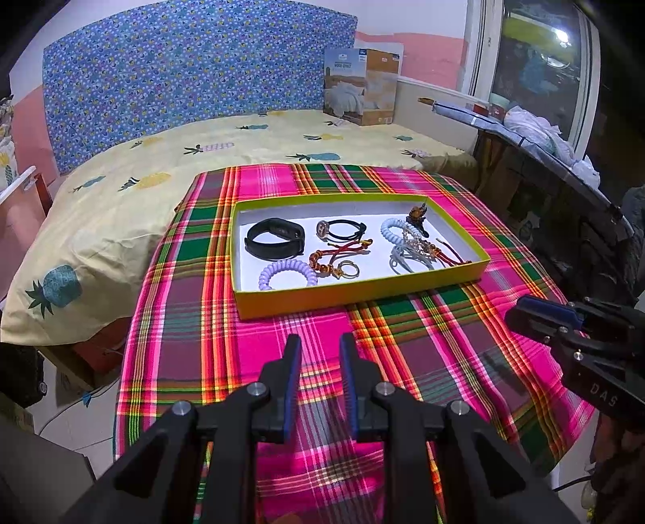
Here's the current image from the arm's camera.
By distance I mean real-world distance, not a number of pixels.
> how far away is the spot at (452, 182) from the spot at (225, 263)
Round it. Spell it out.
Fifty-three centimetres
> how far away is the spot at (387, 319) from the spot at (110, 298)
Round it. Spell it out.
Fifty-five centimetres
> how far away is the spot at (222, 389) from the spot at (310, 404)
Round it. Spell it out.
Six centimetres
